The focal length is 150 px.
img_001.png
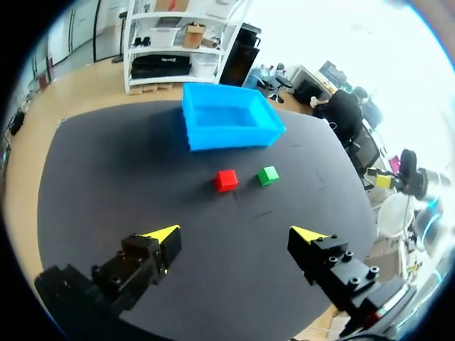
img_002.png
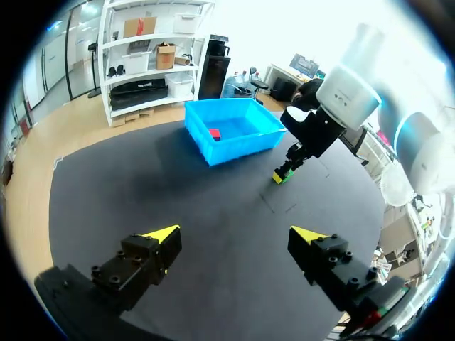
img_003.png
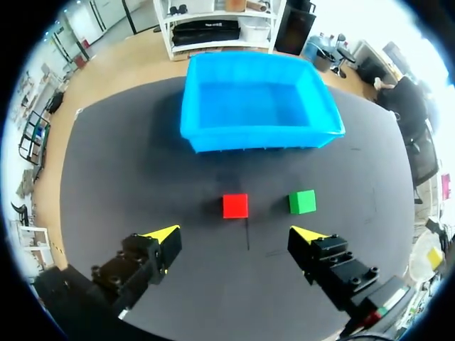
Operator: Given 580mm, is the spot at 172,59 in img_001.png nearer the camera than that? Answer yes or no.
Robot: no
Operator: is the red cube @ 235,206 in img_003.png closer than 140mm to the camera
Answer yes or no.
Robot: no
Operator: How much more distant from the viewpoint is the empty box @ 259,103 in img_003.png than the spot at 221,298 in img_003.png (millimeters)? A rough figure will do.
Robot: 74
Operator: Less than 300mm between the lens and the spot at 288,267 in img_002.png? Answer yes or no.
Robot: yes
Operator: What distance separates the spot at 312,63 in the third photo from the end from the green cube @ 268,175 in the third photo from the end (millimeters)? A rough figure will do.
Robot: 2889
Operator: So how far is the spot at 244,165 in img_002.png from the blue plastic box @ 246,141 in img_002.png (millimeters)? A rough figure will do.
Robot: 58
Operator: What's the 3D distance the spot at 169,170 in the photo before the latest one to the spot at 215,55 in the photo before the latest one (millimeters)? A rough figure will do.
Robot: 1895
